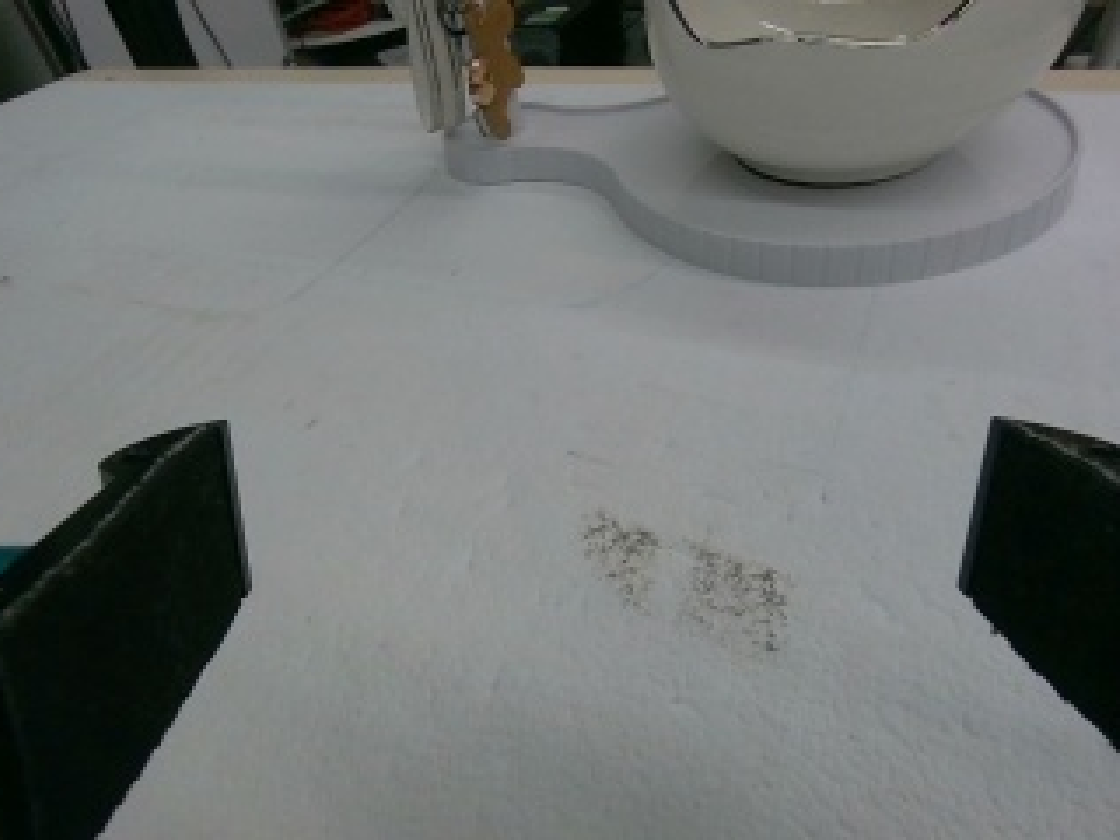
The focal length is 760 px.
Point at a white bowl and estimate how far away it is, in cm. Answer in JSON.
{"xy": [834, 89], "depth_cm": 22.3}
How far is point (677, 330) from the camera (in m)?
0.244
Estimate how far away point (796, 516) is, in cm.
18.4
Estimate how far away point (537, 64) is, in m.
1.610
